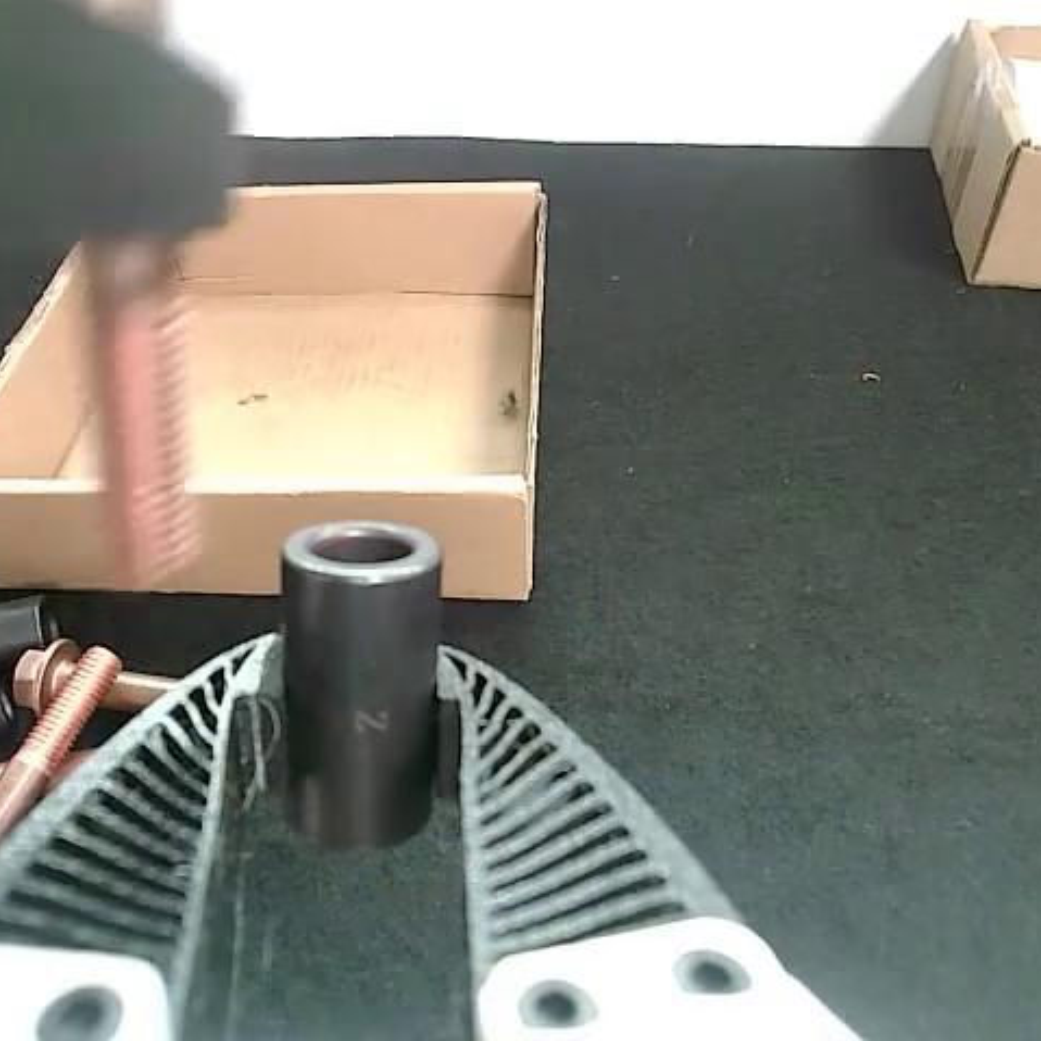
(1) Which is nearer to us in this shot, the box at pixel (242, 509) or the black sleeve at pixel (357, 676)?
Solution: the black sleeve
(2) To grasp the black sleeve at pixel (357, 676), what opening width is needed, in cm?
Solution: 1.8cm
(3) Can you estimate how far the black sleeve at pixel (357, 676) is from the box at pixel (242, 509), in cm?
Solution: 14.4cm
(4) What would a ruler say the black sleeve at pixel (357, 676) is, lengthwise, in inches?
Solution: 1.6in
